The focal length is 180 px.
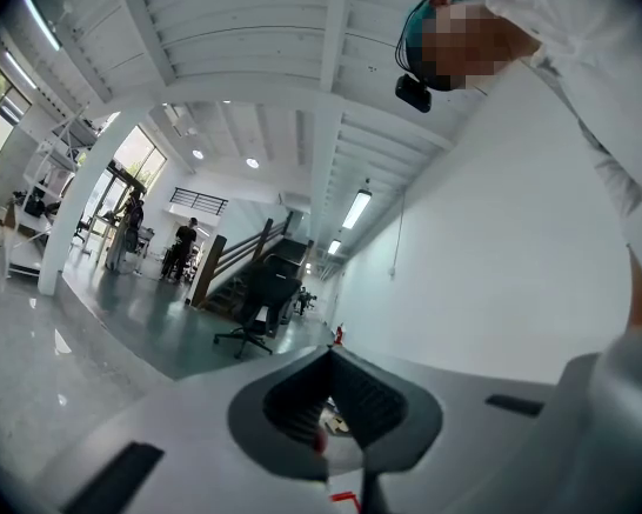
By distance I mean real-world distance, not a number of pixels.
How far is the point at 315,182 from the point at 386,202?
46.50 inches

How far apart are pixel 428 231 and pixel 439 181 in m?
0.52

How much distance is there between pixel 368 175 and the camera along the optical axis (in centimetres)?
229.6

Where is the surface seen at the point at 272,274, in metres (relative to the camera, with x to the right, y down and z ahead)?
(-0.424, 0.153, 1.515)

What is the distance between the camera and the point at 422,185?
176.8 cm

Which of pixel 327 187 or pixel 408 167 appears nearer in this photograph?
pixel 408 167

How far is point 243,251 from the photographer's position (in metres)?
3.84

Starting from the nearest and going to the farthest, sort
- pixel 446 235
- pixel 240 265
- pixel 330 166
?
pixel 446 235
pixel 330 166
pixel 240 265

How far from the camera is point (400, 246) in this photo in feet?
6.55

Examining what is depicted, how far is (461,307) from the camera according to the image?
828 mm

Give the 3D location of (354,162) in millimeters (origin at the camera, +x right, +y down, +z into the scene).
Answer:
(430, -1247, 2155)

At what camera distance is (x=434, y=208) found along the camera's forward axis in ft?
4.63

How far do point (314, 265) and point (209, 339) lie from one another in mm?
3826

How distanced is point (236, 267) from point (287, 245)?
1993 mm

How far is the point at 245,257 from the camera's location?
398.3 centimetres

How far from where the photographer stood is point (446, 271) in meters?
1.06

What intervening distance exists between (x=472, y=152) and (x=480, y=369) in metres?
1.46

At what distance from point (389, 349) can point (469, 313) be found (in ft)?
3.06

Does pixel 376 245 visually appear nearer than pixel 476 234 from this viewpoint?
No

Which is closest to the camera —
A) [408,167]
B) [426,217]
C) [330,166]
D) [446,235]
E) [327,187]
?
[446,235]

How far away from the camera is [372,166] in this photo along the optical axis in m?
2.11

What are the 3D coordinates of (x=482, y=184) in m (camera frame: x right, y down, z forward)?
(1.040, -0.481, 0.844)
